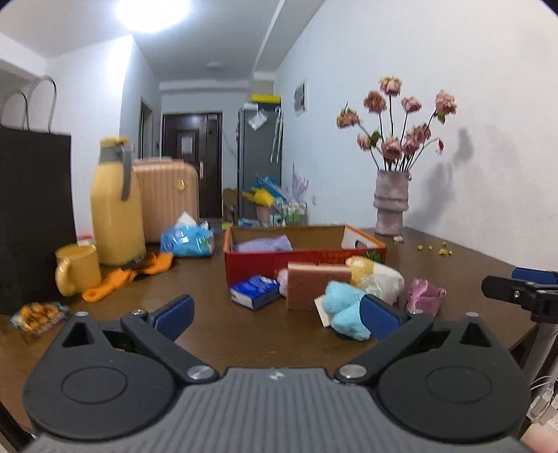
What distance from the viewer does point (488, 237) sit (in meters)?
0.645

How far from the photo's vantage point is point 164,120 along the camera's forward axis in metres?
4.220

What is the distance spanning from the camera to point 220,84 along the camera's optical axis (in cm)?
408.9

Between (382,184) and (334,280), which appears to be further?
(382,184)

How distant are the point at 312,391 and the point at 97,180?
0.640 metres

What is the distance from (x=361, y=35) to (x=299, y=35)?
1.453 m

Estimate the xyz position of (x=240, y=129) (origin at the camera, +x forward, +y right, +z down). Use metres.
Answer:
(3.074, -0.481, -1.294)

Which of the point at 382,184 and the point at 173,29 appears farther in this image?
the point at 173,29

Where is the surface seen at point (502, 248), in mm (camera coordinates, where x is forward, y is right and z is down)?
(584, 694, 48)

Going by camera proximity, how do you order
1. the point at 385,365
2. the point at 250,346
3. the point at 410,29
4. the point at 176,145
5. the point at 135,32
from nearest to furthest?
the point at 385,365
the point at 250,346
the point at 410,29
the point at 135,32
the point at 176,145

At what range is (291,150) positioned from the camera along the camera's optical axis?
2832 millimetres

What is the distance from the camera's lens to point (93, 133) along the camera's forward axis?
2.197 meters

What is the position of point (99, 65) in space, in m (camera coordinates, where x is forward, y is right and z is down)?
(2.004, -2.083, -1.941)

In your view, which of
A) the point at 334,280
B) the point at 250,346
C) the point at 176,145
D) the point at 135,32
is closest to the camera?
the point at 250,346

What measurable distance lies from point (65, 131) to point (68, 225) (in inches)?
111.33

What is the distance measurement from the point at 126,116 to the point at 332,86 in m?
2.345

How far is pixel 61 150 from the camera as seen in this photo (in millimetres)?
391

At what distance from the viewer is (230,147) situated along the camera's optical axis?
4.633 meters

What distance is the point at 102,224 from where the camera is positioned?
50.6cm

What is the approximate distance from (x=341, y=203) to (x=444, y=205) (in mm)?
918

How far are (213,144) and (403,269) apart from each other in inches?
181.72

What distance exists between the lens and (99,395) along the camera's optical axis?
0.041 metres

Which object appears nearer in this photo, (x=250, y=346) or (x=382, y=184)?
(x=250, y=346)
